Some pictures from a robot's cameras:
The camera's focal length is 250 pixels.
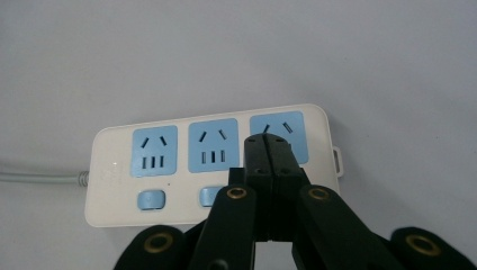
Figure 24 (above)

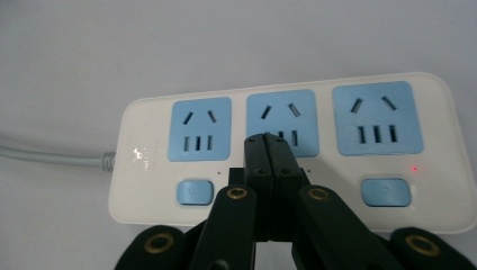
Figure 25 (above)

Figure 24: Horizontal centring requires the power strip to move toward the right.
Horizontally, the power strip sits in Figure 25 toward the right.
